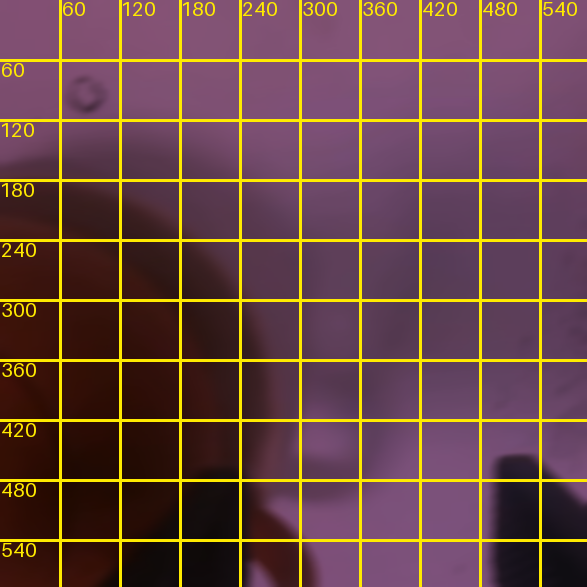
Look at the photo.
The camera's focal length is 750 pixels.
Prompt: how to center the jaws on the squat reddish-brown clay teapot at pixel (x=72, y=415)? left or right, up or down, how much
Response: left 47 millimeters, then up 11 millimeters

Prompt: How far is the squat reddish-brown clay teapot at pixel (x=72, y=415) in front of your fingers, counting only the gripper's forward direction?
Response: 8 millimeters

